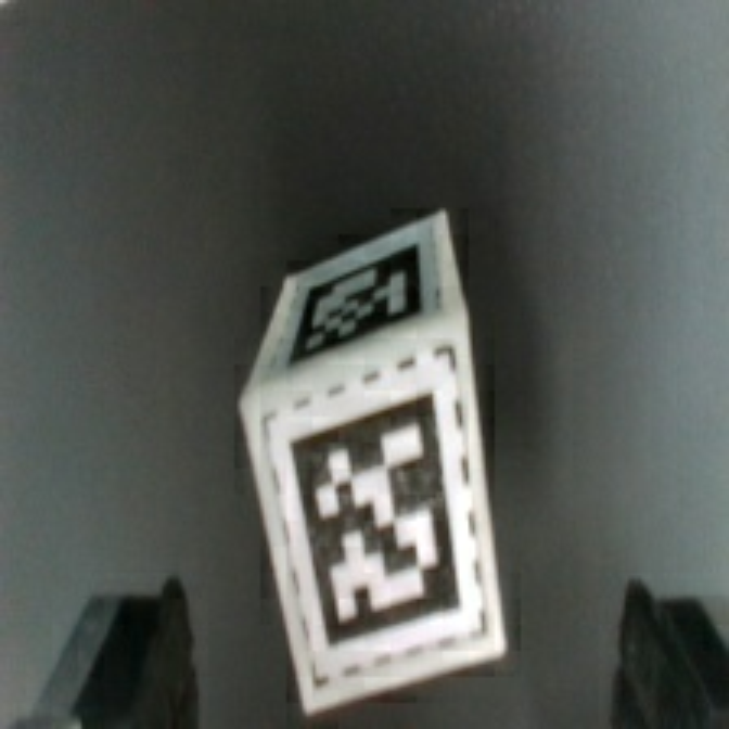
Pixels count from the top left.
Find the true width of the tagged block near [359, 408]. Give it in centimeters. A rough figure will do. 3 cm
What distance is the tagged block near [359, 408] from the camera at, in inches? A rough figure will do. 3 in
